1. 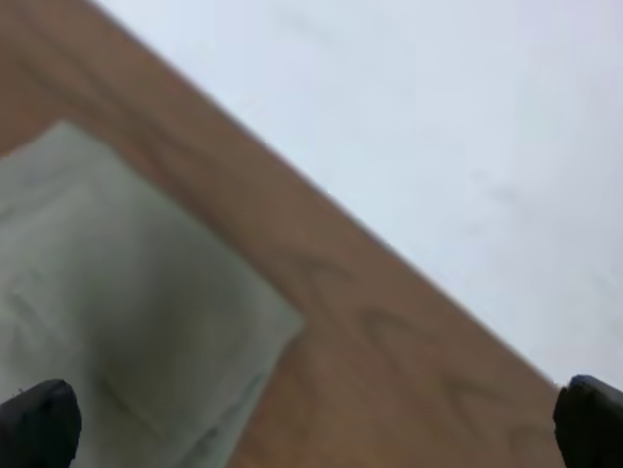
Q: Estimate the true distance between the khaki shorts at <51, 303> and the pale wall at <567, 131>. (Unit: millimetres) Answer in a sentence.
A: A straight line from the khaki shorts at <51, 303> to the pale wall at <567, 131> would be 419 mm long.
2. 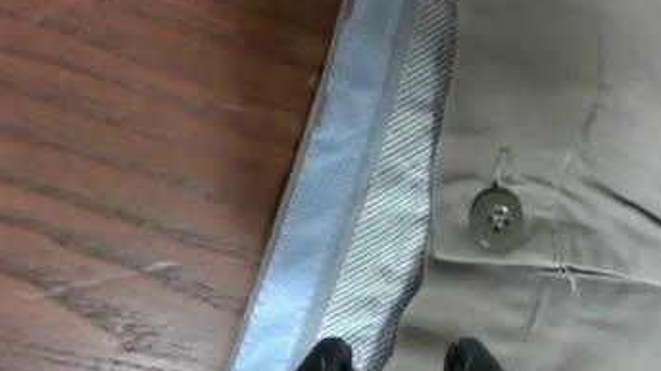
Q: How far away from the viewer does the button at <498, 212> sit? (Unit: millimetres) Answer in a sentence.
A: The button at <498, 212> appears at a camera distance of 176 mm.
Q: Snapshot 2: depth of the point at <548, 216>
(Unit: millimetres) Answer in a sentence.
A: The point at <548, 216> has a depth from the camera of 177 mm.
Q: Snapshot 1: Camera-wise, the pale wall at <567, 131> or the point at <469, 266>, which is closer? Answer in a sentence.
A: Measured from the camera, the closer of the pale wall at <567, 131> and the point at <469, 266> is the pale wall at <567, 131>.
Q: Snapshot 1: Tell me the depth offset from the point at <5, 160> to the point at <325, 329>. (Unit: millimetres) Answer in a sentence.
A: From the camera, the point at <325, 329> is more distant than the point at <5, 160> by 123 mm.
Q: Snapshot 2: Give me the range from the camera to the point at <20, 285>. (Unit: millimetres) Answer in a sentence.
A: The camera is separated from the point at <20, 285> by 171 mm.
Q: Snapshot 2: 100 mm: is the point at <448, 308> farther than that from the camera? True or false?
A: True.
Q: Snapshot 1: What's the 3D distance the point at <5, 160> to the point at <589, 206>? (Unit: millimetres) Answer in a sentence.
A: The point at <5, 160> and the point at <589, 206> are 483 mm apart.
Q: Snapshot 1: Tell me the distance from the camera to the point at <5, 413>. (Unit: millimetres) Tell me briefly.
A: The point at <5, 413> sits 75 mm from the camera.
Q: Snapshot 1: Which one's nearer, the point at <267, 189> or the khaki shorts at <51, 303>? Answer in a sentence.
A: From the camera's viewpoint, the closer of the point at <267, 189> and the khaki shorts at <51, 303> is the khaki shorts at <51, 303>.
